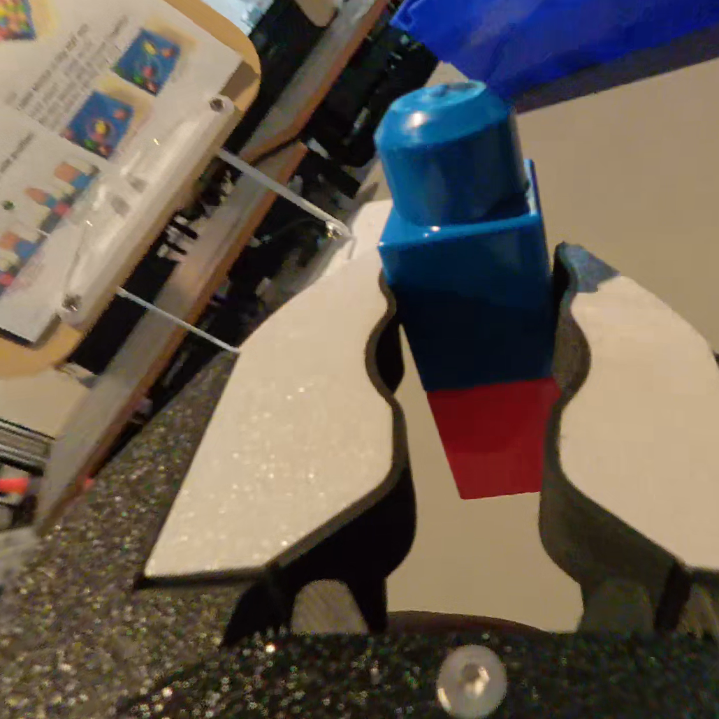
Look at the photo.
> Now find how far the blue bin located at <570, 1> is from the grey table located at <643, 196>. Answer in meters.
0.139 meters
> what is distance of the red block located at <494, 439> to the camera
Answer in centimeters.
13.2 centimeters
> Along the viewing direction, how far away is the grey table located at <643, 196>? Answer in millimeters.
241 millimeters
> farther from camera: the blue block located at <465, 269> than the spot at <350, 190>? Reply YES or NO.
NO
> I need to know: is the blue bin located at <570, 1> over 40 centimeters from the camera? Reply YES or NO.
NO
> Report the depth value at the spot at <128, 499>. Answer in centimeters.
8.0 centimeters
